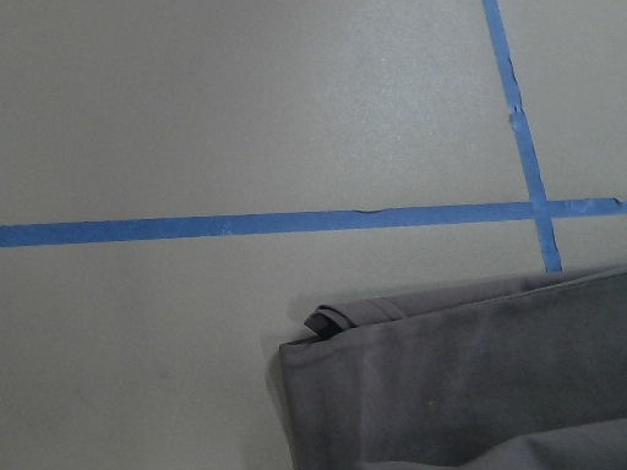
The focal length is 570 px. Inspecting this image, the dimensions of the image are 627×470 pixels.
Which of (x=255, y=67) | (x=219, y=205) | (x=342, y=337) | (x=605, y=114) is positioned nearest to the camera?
(x=342, y=337)

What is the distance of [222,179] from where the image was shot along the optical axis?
11.00 inches

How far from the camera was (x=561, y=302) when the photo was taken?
0.285 metres

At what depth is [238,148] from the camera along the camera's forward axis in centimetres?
28.6

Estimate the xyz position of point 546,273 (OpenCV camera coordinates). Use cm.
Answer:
(12.1, 2.0, 29.1)

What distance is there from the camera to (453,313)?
0.271 metres

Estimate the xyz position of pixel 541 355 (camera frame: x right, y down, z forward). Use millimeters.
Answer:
(112, 59, 275)

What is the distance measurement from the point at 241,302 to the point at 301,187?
2.56 inches

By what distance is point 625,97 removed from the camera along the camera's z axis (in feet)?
1.108

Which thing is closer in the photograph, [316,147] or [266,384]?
[266,384]

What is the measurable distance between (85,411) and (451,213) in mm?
195

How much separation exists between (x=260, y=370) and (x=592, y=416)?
162 mm

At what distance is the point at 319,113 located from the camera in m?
0.299

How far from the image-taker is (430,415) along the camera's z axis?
258 millimetres

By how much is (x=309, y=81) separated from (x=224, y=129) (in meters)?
0.053

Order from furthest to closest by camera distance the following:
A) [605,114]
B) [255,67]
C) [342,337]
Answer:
[605,114] → [255,67] → [342,337]

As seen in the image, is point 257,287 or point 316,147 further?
point 316,147

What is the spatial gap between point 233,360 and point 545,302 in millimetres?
157

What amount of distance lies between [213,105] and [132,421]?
15.4 cm

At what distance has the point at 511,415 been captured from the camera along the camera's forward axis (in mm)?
264

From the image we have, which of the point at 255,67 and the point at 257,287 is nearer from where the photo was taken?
the point at 257,287

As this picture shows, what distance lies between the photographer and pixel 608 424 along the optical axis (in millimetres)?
263

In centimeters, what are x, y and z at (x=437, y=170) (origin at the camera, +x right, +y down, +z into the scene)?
(6.6, -3.4, 30.0)
